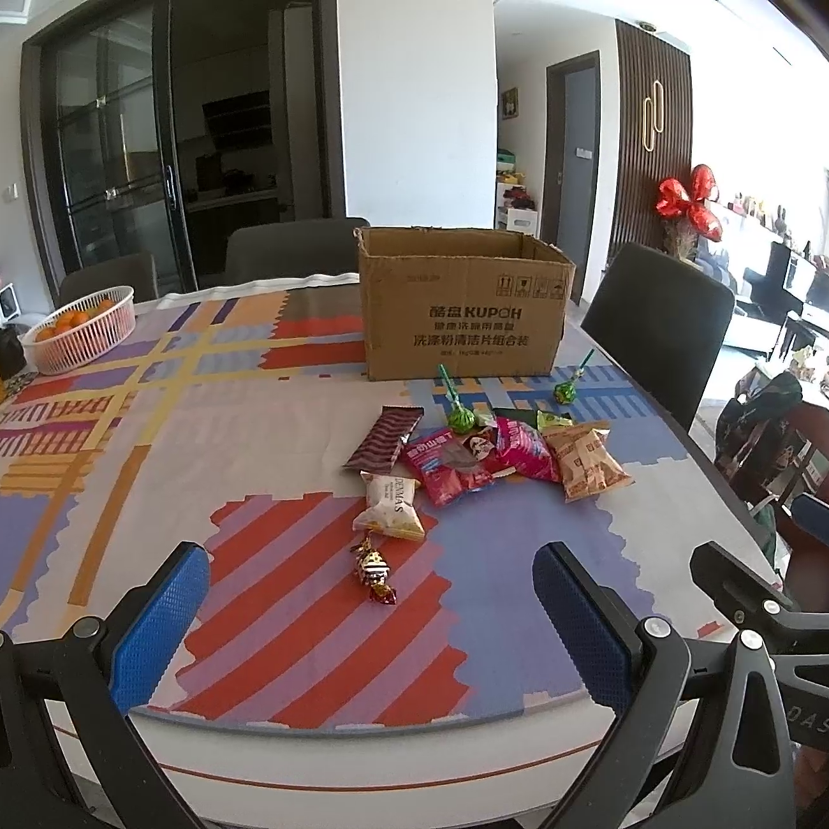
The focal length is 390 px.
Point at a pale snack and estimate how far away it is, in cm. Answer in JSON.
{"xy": [391, 513], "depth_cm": 27.4}
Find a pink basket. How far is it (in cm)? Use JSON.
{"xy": [73, 349], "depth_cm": 52.4}
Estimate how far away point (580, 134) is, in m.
2.351
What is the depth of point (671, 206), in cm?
168.0
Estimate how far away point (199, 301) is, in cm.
73.6
